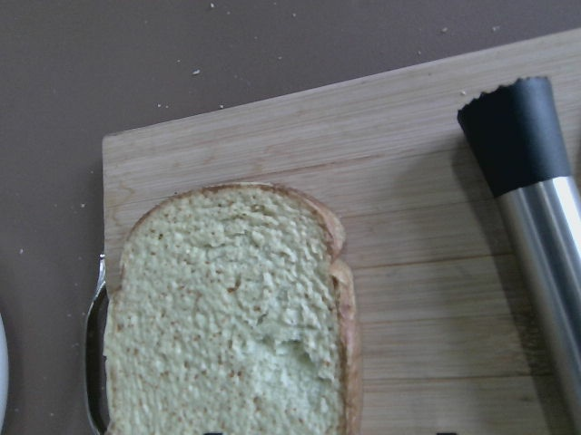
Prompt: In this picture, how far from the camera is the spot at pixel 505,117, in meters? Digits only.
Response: 0.142

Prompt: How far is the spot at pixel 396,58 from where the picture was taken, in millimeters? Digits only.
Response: 204

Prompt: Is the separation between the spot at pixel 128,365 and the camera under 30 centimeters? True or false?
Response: true

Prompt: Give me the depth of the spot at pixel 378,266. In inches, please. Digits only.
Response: 6.9

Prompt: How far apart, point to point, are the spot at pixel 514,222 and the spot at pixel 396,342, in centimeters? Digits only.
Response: 6.4

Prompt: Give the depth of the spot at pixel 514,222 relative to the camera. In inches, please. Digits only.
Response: 5.7

